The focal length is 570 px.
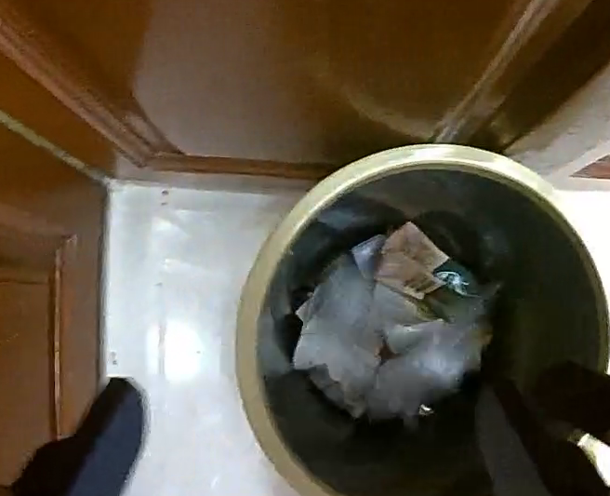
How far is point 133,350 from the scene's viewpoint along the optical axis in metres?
0.56

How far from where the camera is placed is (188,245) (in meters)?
0.56

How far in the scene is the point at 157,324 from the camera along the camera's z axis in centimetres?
55.8

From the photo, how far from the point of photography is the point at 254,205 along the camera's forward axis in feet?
1.84

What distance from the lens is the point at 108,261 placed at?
55.8 cm

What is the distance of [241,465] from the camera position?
551 mm

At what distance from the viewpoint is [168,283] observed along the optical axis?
1.833ft

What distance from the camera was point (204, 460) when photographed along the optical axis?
0.55 metres

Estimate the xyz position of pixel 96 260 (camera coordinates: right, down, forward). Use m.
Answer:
(-0.204, 0.013, 0.535)

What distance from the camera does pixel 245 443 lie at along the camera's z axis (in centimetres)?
55.2

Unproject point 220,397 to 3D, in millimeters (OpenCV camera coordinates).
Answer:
(-84, 149, 555)

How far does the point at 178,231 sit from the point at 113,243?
69mm

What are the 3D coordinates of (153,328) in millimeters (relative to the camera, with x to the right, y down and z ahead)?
(-151, 81, 558)
